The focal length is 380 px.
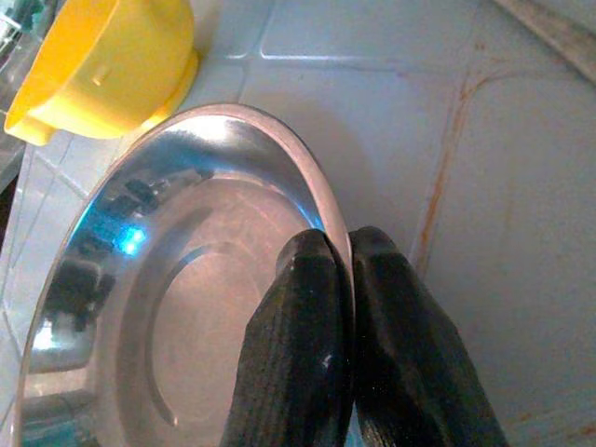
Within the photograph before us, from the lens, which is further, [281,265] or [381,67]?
[381,67]

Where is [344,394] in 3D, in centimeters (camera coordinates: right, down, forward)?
(0.8, 3.0, 6.5)

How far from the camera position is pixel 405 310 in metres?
0.063

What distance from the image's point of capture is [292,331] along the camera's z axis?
6.1 cm

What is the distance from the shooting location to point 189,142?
0.520ft

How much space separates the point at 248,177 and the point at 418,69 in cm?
7.6

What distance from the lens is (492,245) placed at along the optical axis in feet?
0.323

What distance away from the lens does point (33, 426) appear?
156 mm

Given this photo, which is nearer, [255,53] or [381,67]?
[381,67]

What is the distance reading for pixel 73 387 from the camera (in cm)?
16.8

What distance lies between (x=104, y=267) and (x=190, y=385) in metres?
0.076

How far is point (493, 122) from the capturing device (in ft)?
0.355

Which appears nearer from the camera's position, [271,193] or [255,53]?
[271,193]

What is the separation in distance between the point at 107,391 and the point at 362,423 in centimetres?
14.5

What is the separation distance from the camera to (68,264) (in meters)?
0.180

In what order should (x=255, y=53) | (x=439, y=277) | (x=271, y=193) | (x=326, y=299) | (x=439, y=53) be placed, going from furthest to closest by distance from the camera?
(x=255, y=53) > (x=271, y=193) > (x=439, y=53) > (x=439, y=277) > (x=326, y=299)

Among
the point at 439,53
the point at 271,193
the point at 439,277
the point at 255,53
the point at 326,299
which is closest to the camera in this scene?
the point at 326,299

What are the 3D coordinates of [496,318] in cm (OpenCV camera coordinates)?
(4.8, 2.5, 9.2)

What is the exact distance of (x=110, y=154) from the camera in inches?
9.77

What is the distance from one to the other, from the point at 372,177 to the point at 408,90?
33 millimetres

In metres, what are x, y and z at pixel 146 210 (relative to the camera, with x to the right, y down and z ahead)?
(-0.074, -0.003, 0.184)

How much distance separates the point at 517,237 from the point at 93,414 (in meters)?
0.178
